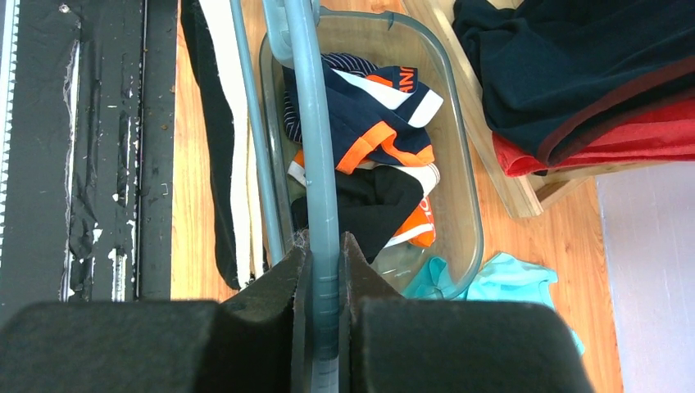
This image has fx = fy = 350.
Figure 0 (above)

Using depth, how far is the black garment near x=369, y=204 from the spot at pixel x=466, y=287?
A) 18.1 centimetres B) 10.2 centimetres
A
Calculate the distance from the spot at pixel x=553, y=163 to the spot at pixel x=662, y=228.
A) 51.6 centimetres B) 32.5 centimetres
B
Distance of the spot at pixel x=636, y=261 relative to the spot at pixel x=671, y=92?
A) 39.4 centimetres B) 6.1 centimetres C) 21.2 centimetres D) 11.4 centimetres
A
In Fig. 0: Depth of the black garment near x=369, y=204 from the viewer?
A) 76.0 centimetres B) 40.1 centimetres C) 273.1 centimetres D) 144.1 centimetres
B
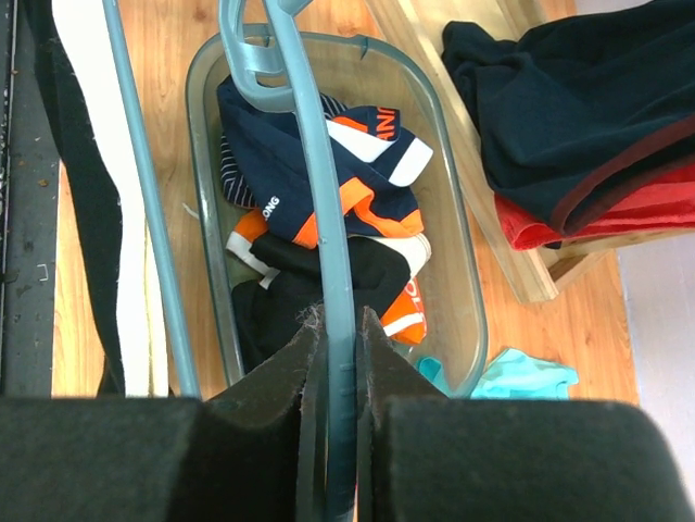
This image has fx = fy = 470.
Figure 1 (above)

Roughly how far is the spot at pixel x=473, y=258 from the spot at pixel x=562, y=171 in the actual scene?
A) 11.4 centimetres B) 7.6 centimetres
A
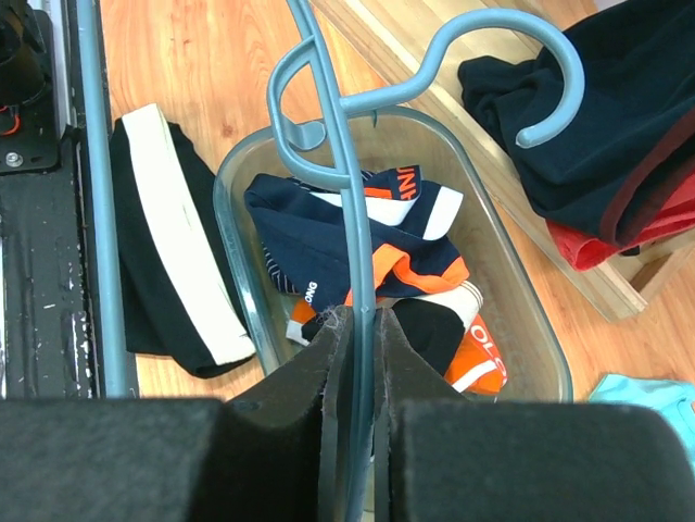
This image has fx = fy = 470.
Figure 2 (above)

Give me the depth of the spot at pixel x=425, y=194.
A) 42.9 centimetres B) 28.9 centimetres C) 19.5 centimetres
A
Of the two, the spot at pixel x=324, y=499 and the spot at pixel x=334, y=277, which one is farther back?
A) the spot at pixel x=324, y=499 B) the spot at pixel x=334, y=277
B
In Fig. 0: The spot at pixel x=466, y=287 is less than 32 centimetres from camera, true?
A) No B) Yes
A
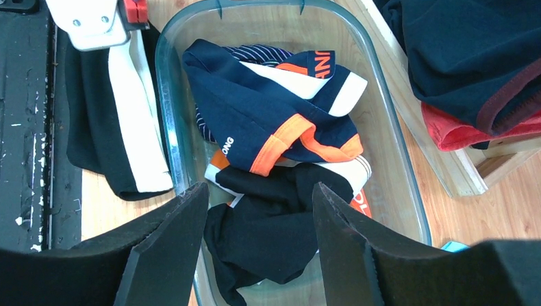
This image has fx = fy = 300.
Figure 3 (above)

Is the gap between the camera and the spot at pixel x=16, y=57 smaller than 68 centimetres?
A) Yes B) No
A
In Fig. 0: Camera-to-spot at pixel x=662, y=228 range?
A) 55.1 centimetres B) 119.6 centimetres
A
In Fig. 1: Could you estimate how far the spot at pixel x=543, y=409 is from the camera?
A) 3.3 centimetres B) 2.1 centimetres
A
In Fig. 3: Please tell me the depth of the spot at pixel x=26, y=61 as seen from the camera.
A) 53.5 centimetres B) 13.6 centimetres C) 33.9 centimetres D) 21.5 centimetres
C
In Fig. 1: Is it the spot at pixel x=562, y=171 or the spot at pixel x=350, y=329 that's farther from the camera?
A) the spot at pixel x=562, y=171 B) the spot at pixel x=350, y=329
A
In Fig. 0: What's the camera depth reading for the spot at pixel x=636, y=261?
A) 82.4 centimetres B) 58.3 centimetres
B
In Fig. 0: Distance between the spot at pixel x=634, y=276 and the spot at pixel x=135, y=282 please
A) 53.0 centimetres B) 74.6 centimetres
B
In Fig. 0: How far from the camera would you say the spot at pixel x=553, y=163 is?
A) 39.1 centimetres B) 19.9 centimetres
A
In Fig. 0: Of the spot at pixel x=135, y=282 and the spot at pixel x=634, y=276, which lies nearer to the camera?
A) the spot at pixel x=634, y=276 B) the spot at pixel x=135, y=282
B
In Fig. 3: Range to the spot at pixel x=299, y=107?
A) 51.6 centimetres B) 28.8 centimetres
B
